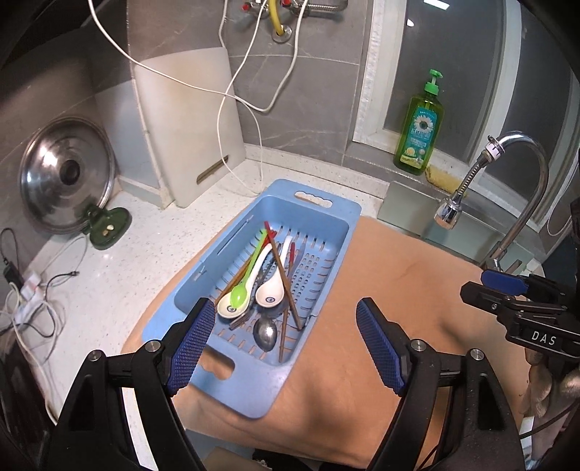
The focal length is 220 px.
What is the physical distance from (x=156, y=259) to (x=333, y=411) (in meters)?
0.391

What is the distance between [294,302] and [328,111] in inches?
16.87

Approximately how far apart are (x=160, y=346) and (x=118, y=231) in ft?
1.543

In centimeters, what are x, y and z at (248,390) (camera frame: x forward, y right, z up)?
(18.9, -3.9, -15.5)

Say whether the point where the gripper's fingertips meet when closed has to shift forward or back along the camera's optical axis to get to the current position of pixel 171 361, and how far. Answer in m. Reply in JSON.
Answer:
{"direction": "back", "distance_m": 0.068}

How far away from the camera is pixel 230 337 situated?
11.40 inches

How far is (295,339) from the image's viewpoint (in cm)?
29.3

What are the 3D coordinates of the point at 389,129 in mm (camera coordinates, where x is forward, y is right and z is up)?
(528, 294, 313)

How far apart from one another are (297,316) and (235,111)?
525 millimetres

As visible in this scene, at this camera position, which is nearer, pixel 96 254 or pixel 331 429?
pixel 331 429

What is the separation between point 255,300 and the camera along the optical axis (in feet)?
1.099

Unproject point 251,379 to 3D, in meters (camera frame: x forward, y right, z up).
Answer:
(0.198, -0.036, -0.145)

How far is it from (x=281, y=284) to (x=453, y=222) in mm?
325

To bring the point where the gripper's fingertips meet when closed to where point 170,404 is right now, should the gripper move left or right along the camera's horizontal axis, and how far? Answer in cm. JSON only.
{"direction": "left", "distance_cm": 3.4}

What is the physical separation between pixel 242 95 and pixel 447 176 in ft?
1.953

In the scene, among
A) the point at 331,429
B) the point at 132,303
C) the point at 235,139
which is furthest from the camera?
the point at 235,139

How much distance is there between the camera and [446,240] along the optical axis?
435 millimetres

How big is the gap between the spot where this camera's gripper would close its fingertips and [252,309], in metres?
0.213

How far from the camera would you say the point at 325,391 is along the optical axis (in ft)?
0.762

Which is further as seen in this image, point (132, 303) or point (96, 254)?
point (96, 254)

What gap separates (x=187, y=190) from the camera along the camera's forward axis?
18.00 inches

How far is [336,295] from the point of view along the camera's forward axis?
0.329m

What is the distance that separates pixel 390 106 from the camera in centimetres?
47.8

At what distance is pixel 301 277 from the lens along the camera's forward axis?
36.7 centimetres

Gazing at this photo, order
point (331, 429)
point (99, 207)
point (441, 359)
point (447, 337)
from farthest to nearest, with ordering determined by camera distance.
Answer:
point (99, 207) → point (447, 337) → point (331, 429) → point (441, 359)

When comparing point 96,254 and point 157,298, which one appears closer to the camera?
point 157,298

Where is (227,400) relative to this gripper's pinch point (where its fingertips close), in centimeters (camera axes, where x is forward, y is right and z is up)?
(4.8, -5.9, -12.9)
